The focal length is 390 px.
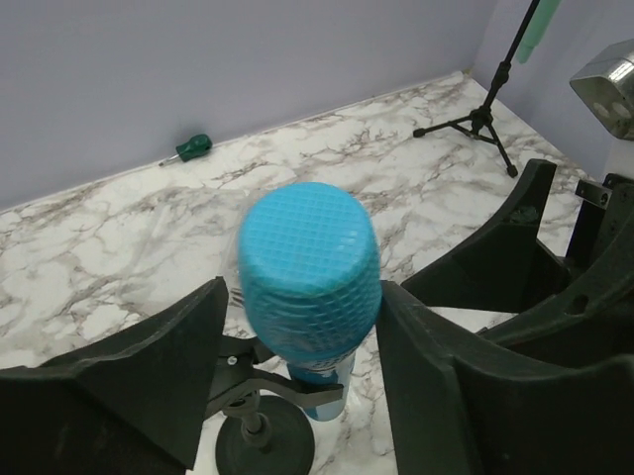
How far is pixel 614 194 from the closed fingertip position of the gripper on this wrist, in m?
0.144

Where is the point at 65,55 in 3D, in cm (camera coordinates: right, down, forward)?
(-32.5, -23.9, 49.2)

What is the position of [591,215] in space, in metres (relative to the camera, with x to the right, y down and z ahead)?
(0.144, -0.014, 0.203)

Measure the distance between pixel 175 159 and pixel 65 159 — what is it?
16.4 cm

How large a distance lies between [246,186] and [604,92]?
21.26 inches

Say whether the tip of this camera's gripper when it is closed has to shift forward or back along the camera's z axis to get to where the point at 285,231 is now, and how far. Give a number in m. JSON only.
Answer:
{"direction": "back", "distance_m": 0.047}

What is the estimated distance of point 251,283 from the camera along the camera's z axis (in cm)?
9.9

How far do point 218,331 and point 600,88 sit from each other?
0.196 m

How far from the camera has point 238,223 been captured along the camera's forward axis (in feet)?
1.990

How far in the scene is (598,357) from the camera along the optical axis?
14.9cm

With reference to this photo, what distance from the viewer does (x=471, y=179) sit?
68.8cm

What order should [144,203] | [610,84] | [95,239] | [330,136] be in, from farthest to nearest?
[330,136] > [144,203] > [95,239] > [610,84]

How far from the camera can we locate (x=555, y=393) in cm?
3.2

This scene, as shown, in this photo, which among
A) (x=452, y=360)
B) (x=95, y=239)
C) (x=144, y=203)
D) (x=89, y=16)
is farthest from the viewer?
(x=144, y=203)

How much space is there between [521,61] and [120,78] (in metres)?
0.652

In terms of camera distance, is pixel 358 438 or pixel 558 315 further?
pixel 558 315

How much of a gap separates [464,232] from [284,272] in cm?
57.9

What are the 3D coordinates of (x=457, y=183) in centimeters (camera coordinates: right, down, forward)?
(24.2, -10.3, 68.2)

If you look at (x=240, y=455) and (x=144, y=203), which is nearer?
(x=240, y=455)

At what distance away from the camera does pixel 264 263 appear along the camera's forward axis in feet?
0.317

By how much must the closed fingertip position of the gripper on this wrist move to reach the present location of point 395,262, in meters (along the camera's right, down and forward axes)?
(0.120, 0.012, 0.433)

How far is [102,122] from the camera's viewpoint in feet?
1.899

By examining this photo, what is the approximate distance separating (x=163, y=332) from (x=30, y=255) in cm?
60.5

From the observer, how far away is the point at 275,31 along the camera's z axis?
60.3 cm

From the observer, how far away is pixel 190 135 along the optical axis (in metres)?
0.672

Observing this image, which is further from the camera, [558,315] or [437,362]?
[558,315]

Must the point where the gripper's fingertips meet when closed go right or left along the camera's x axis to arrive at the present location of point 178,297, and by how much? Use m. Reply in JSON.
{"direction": "left", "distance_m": 0.187}
